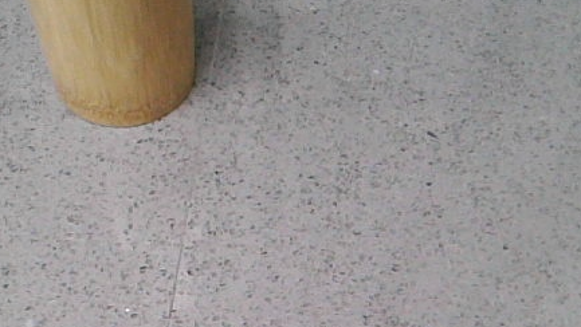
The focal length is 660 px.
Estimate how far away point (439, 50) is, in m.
0.385
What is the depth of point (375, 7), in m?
0.404
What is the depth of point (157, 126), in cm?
35.3
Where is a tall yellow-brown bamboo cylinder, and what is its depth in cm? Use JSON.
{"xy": [112, 10], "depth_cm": 28.6}
